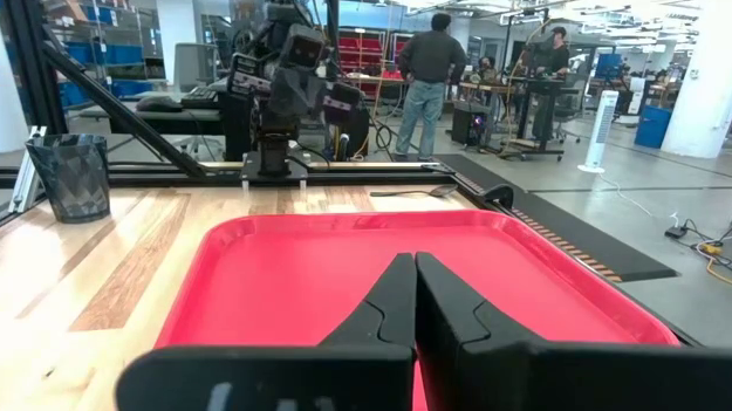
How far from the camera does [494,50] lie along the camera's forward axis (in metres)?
4.952

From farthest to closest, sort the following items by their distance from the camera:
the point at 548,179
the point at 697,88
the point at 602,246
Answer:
the point at 697,88
the point at 548,179
the point at 602,246

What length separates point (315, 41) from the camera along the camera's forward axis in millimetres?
525

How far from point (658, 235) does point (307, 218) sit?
3.028 meters

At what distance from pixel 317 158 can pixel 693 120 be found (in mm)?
5461

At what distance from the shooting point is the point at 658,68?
4.755 m

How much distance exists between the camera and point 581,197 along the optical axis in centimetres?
334.0

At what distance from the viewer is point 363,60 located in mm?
4537

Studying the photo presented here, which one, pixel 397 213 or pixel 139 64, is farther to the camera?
pixel 139 64

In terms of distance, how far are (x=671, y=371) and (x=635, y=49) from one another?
6154 mm

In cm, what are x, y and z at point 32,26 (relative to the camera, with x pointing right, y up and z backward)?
(-49.6, 26.6, -57.0)

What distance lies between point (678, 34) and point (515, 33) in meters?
1.934

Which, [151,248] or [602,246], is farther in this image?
[602,246]

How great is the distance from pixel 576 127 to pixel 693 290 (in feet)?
13.130

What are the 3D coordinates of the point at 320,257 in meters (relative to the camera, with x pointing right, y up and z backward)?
(-0.057, -0.065, -0.481)

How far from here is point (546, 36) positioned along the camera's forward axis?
4565 millimetres

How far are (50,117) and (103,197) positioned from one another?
20.5 centimetres

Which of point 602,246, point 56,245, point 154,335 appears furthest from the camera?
point 602,246

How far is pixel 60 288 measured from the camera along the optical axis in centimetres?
39.3

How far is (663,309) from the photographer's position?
1.838 metres

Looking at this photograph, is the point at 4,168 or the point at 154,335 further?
the point at 4,168

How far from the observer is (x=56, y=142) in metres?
0.561

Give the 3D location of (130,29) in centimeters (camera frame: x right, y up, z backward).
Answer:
(-295.5, 220.6, -478.3)
